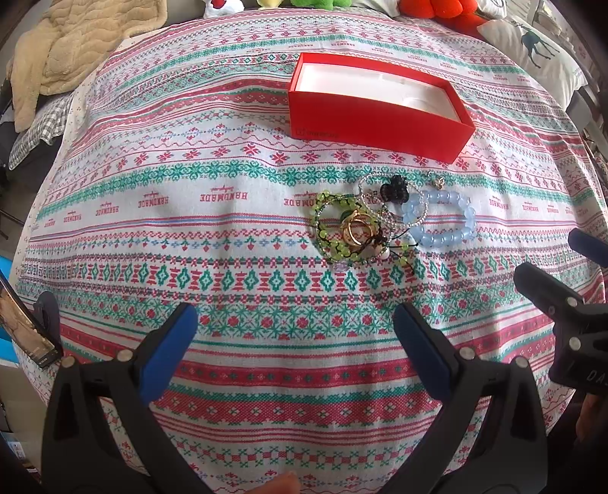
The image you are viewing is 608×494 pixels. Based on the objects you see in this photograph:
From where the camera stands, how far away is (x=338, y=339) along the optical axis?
13.8 centimetres

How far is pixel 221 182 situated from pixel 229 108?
0.107 meters

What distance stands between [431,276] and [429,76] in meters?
0.225

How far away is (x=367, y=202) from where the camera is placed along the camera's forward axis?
18.3 centimetres

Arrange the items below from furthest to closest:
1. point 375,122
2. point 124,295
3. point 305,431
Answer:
point 375,122 → point 124,295 → point 305,431

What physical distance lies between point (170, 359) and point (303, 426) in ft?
0.336

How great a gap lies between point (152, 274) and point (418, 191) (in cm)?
23.7

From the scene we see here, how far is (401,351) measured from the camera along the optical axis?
0.132 m

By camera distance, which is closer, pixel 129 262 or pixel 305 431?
pixel 305 431

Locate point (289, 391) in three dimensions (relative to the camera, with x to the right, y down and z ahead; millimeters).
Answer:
(-3, 97, 126)

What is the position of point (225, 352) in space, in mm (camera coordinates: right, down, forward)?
(-44, 72, 133)

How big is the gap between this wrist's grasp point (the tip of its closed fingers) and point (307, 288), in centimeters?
3.0

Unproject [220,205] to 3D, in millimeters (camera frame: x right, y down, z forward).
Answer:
(-60, -28, 182)

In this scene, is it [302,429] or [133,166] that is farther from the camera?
[133,166]

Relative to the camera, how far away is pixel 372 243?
169 mm

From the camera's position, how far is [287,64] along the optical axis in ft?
0.844

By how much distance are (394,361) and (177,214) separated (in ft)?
0.655

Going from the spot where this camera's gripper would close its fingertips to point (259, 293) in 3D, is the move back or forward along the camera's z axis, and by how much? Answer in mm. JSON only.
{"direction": "forward", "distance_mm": 25}

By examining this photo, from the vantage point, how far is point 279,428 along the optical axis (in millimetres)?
118

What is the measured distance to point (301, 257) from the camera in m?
0.168

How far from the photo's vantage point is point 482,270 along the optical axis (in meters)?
0.152

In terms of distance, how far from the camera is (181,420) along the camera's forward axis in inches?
4.43

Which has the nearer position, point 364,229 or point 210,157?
point 364,229

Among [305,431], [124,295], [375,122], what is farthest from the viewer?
[375,122]

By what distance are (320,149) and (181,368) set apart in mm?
219

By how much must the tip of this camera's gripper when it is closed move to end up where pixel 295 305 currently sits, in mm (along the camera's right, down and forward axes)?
(1, 9, 19)

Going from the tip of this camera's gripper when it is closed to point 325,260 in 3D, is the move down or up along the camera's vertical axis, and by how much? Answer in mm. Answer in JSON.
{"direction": "up", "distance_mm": 20}
